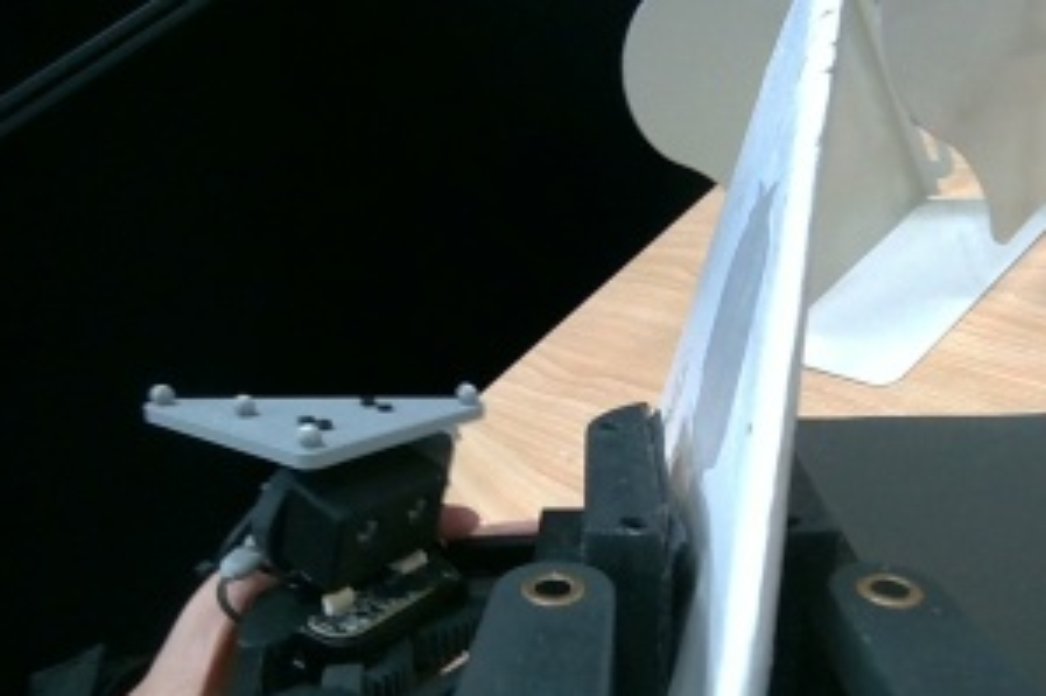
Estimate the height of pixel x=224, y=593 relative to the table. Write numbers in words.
twelve centimetres
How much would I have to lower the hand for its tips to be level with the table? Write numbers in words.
fourteen centimetres
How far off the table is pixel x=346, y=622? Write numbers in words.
ten centimetres
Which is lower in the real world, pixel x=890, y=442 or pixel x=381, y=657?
pixel x=890, y=442
